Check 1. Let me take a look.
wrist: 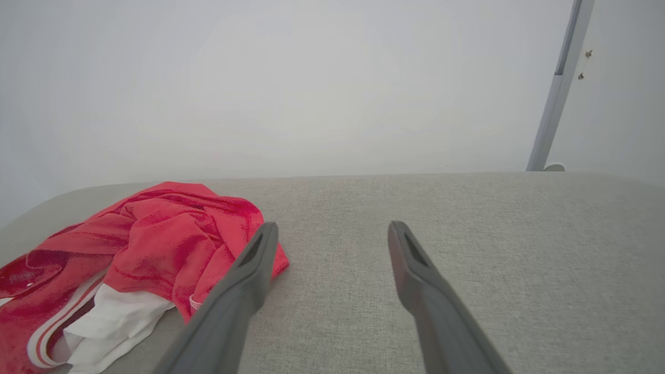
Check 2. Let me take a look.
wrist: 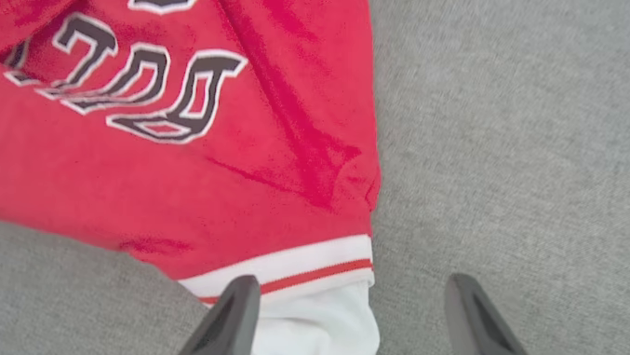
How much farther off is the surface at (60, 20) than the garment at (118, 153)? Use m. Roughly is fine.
0.03

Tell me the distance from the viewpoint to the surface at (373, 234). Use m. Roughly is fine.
0.21

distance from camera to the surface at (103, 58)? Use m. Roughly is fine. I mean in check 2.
0.23

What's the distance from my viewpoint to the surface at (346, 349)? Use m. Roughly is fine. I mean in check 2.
0.17

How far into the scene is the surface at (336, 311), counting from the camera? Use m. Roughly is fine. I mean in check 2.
0.18

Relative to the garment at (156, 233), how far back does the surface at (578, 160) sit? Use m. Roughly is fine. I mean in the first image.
0.39

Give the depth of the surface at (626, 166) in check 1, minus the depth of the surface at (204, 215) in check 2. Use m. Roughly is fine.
0.42

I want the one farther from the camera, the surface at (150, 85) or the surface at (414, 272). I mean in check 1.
surface at (150, 85)

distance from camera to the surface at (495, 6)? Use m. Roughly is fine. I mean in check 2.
0.25

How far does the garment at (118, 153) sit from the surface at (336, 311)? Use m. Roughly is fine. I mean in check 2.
0.11

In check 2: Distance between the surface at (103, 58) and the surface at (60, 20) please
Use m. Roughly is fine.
0.03

